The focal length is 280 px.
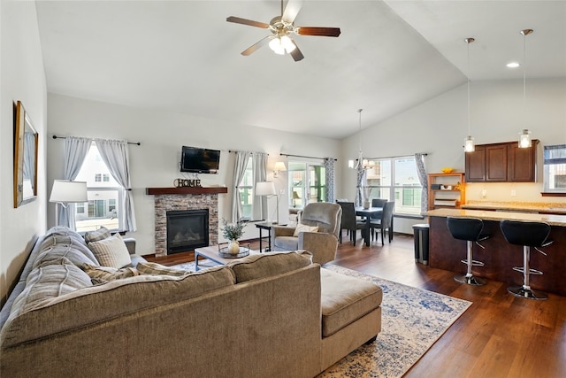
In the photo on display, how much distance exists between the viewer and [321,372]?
6.48 ft

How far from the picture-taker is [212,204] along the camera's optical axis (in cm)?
597

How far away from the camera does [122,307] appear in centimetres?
118

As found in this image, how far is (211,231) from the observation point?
5.95 meters

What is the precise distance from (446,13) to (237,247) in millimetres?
3948

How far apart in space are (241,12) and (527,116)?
19.4ft

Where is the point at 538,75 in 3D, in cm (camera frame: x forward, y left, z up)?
(534, -482, 214)

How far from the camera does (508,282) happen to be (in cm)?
379

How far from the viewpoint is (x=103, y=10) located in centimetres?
303

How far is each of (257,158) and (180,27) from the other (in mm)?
3545

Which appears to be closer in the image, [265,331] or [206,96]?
[265,331]

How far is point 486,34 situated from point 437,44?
71cm

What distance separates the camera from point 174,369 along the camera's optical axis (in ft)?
4.23

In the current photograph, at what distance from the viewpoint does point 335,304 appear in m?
2.04

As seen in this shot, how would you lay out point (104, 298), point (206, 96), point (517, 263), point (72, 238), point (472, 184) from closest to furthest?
point (104, 298)
point (72, 238)
point (517, 263)
point (206, 96)
point (472, 184)

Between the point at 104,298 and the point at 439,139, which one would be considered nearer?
the point at 104,298

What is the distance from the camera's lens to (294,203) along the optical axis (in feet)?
25.9

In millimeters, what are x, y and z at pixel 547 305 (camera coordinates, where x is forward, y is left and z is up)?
(3123, -2925, -1289)

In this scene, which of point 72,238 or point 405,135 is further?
point 405,135

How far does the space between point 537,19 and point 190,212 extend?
234 inches

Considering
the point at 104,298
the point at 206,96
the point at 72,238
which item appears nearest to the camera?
the point at 104,298

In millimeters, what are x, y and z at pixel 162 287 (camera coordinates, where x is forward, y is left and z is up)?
(1317, 562, -457)

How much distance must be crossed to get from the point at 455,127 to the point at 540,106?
4.86ft
